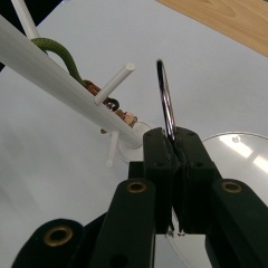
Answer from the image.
range to the post at pixel (24, 51): 5.5 inches
point (171, 153) or the short peg at pixel (114, 84) farther away: The short peg at pixel (114, 84)
the post at pixel (24, 51) ↔ point (13, 66) distance: 0.5 inches
further back: point (56, 87) or point (261, 55): Point (261, 55)
range to point (19, 235): 14.3 inches
point (266, 31) camera depth: 13.2 inches
